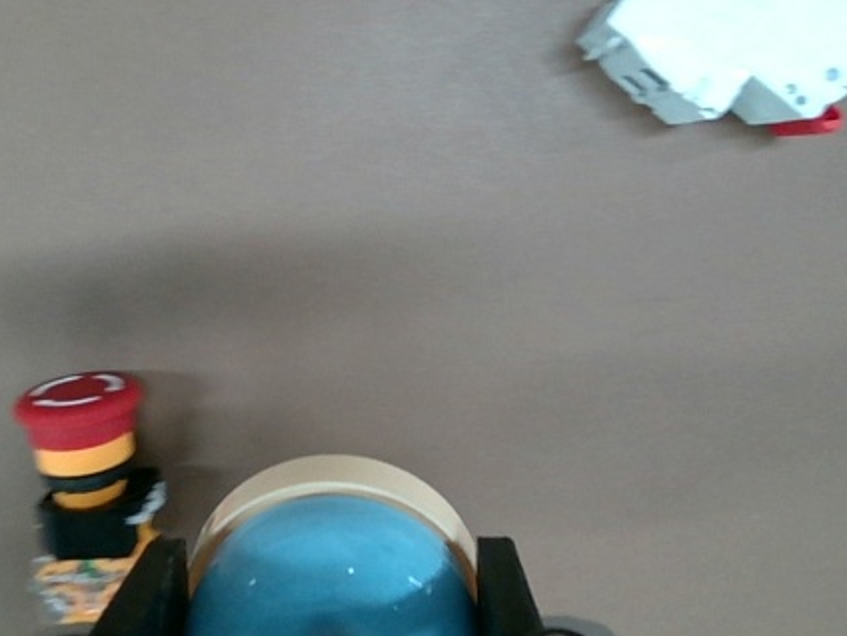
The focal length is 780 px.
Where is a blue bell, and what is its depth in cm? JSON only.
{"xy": [330, 619], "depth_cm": 12.3}
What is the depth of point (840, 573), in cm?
27.7
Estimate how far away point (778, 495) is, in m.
0.272
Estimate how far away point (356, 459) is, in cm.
15.4
